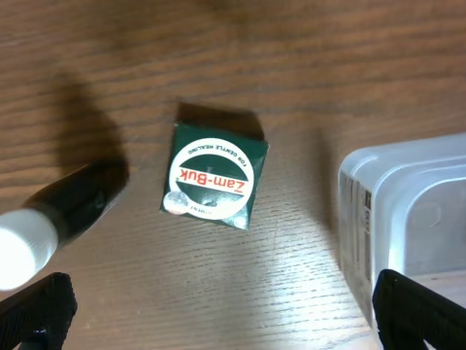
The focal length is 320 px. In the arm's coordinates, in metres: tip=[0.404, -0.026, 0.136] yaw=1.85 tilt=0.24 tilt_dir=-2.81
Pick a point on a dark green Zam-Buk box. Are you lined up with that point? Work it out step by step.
Dark green Zam-Buk box: at (216, 157)
Going straight down, the gripper lands at: (217, 188)
Gap right in the image: about -0.001 m
Gap up in the image: about 0.020 m
Image right, in the arm's axes = (cos(yaw), sin(yaw)) = (cos(1.85), sin(1.85)) = (-0.276, 0.961)
Image up, in the arm's axes = (-sin(yaw), cos(yaw)) = (-0.961, -0.276)
Move = gap right * image right + gap up * image up = -0.001 * (-0.276, 0.961) + 0.020 * (-0.961, -0.276) = (-0.019, -0.006) m
Target = tip + move = (0.404, -0.026) + (-0.019, -0.006) = (0.385, -0.032) m
Distance to move = sqrt((-0.019)^2 + (-0.006)^2) = 0.01992 m
Lined up (within 0.02 m)? 0.01992 < 0.02, so yes
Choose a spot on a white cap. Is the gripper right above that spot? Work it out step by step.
White cap: at (10, 249)
Going straight down, the gripper lands at: (217, 188)
Gap right in the image: about -0.088 m
Gap up in the image: about -0.008 m
Image right, in the arm's axes = (cos(yaw), sin(yaw)) = (cos(1.85), sin(1.85)) = (-0.276, 0.961)
Image up, in the arm's axes = (-sin(yaw), cos(yaw)) = (-0.961, -0.276)
Move = gap right * image right + gap up * image up = -0.088 * (-0.276, 0.961) + (-0.008) * (-0.961, -0.276) = (0.032, -0.082) m
Target = tip + move = (0.404, -0.026) + (0.032, -0.082) = (0.436, -0.108) m
Distance to move = sqrt(0.032^2 + (-0.082)^2) = 0.088 m
Lined up (within 0.02 m)? 0.088 >= 0.02, so no
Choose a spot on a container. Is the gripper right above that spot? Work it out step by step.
Container: at (419, 191)
Going straight down, the gripper lands at: (217, 188)
Gap right in the image: about 0.088 m
Gap up in the image: about 0.018 m
Image right, in the arm's axes = (cos(yaw), sin(yaw)) = (cos(1.85), sin(1.85)) = (-0.276, 0.961)
Image up, in the arm's axes = (-sin(yaw), cos(yaw)) = (-0.961, -0.276)
Move = gap right * image right + gap up * image up = 0.088 * (-0.276, 0.961) + 0.018 * (-0.961, -0.276) = (-0.042, 0.080) m
Target = tip + move = (0.404, -0.026) + (-0.042, 0.080) = (0.362, 0.054) m
Distance to move = sqrt((-0.042)^2 + 0.080^2) = 0.090 m
Lined up (within 0.02 m)? 0.090 >= 0.02, so no
